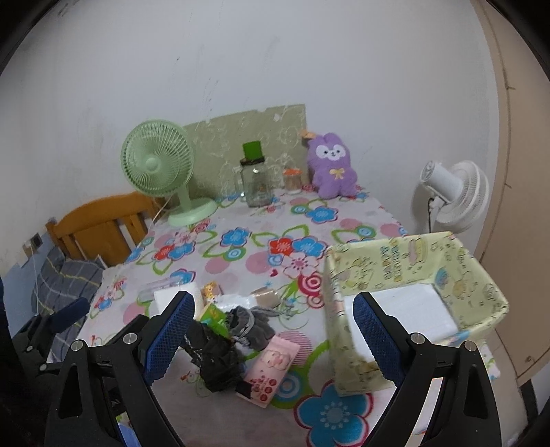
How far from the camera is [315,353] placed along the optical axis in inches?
8.94

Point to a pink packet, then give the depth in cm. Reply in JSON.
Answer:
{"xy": [271, 368], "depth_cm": 21.1}

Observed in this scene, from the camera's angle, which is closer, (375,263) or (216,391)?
(216,391)

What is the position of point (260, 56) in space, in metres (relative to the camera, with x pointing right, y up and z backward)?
(-0.042, 0.561, -0.487)

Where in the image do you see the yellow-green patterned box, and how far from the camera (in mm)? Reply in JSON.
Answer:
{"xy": [412, 261], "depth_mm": 242}

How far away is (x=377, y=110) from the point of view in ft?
1.879

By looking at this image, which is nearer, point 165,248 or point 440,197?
point 165,248

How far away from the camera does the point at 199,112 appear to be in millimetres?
580

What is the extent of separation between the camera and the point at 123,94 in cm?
49.8

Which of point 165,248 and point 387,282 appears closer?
point 387,282

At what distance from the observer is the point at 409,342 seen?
63mm

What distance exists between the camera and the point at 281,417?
0.536 ft

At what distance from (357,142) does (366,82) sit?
0.226 m

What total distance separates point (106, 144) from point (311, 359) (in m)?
0.956

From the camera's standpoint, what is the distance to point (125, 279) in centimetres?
40.4

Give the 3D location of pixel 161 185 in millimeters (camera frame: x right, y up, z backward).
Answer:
(-294, 131, -489)

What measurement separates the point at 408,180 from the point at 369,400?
0.804 metres

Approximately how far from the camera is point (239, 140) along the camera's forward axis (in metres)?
0.639

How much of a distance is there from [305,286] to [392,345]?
0.864 ft
